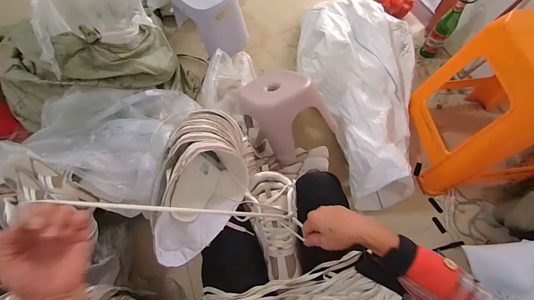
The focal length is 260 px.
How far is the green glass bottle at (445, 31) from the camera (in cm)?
106.8
